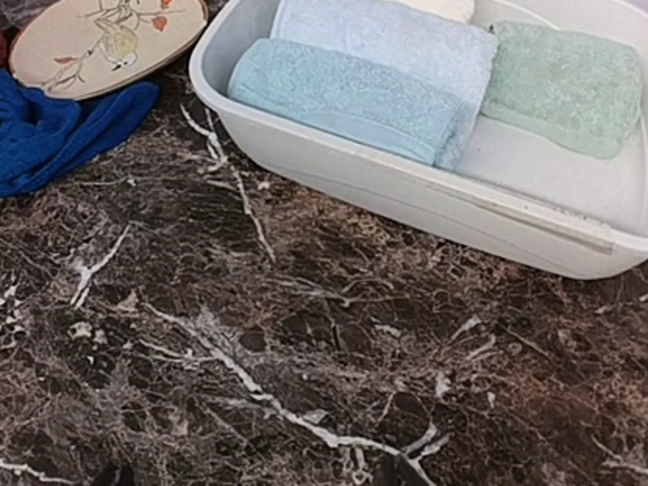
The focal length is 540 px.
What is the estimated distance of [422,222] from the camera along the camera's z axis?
338 mm

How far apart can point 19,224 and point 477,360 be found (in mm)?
334

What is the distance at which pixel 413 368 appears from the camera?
307mm

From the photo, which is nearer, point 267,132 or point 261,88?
point 267,132

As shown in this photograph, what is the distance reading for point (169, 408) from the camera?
0.949 feet

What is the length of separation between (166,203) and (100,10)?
27.9 centimetres

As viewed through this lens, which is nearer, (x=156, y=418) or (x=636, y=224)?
(x=156, y=418)

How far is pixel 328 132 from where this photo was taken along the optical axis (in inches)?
12.73

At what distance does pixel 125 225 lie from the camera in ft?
1.172

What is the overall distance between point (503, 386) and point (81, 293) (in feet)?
0.894

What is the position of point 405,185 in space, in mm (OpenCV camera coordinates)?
(46, -32, 299)

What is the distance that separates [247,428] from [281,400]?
2.5 centimetres

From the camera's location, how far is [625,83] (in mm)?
373

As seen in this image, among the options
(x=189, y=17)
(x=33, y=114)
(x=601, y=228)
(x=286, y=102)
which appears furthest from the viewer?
(x=189, y=17)

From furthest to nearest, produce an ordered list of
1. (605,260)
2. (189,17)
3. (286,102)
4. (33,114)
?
(189,17), (33,114), (286,102), (605,260)

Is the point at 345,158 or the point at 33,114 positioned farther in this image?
the point at 33,114

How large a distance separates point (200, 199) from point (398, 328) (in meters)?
0.164

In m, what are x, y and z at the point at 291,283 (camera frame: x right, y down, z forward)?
(-0.021, 0.026, 0.336)

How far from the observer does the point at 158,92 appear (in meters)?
0.419

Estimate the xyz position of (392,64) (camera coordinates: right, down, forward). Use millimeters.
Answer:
(51, -126, 366)

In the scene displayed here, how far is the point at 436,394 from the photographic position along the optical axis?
0.298 metres

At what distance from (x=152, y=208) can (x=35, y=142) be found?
112 mm

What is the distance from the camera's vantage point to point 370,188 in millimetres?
321
